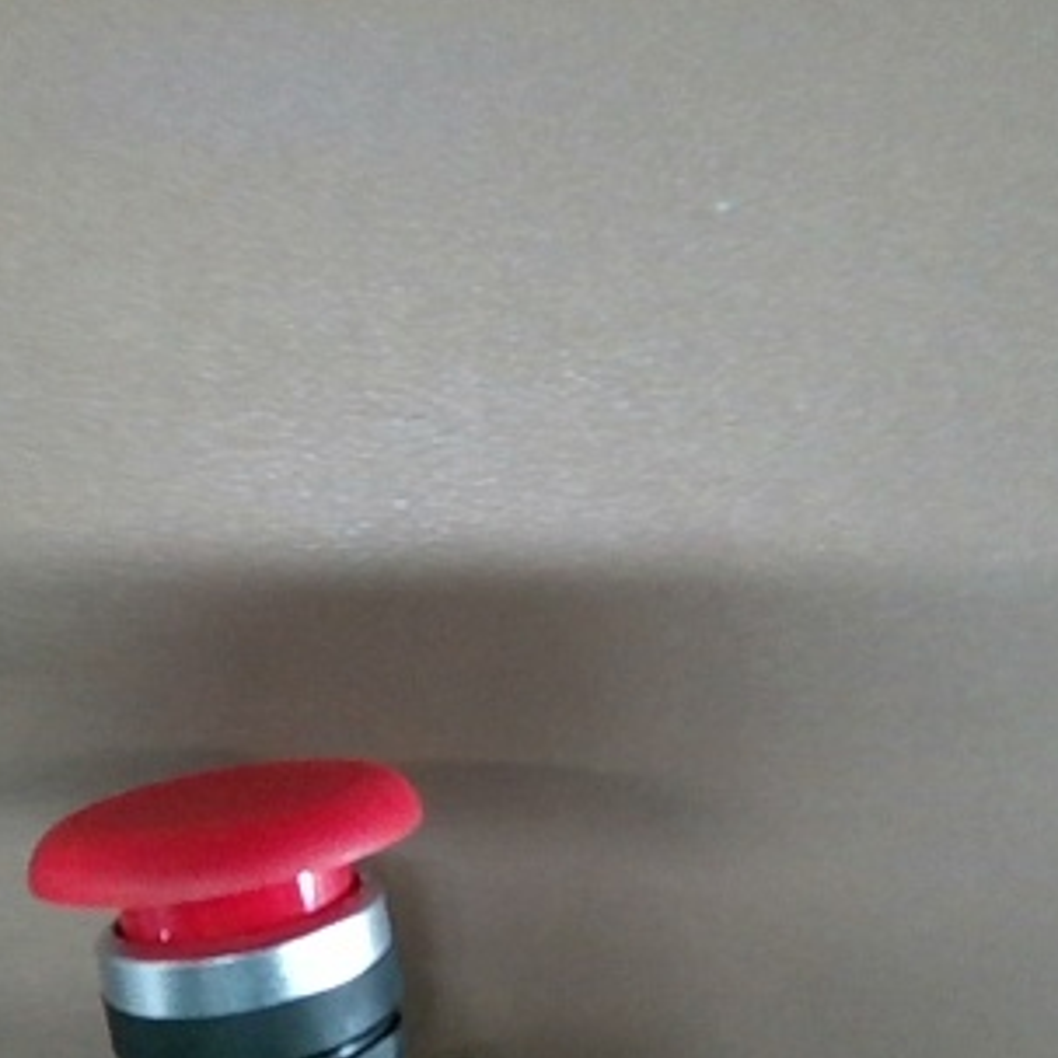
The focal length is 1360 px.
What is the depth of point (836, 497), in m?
0.152
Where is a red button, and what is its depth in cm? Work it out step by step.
Pixel: (232, 836)
Opposite edges: (33, 886), (410, 832)
Apparent span = sqrt((410 - 33)^2 + (886 - 832)^2) = 381 px
True span ≈ 3.6 cm
Depth = focal length * true span / apparent span = 1360 * 3.6 / 381 = 12.9 cm
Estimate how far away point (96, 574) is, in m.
0.156
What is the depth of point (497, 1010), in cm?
16.0
